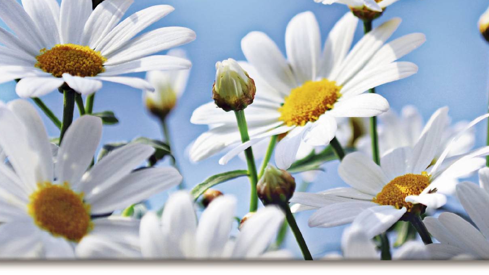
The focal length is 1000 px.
Calculate the distance from the white daisy flower @ column 67, row 43 to the green stem @ column 373, row 119.
[a] 3.3 centimeters [b] 6.4 centimeters [c] 12.3 centimeters [d] 1.7 centimeters
-> b
the depth at the green leaf @ column 215, row 181?
[a] 19.9 centimeters [b] 32.7 centimeters
-> a
